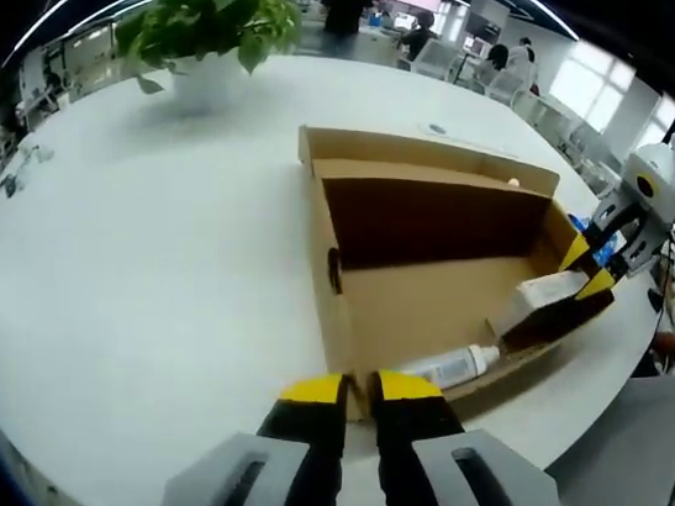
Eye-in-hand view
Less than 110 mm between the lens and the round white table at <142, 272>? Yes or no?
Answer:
No
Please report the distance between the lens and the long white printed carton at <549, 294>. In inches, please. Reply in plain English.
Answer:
The range from the camera to the long white printed carton at <549, 294> is 6.7 in.
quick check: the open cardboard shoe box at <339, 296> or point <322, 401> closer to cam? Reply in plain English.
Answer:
Of the open cardboard shoe box at <339, 296> and point <322, 401>, nearest the camera position is point <322, 401>.
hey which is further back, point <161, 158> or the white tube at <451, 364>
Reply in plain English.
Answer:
Of point <161, 158> and the white tube at <451, 364>, the one with the larger depth is point <161, 158>.
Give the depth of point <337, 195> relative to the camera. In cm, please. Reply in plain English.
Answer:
Point <337, 195> has a depth from the camera of 19.5 cm.
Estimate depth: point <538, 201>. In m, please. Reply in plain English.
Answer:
The camera sees point <538, 201> at a depth of 0.237 m.
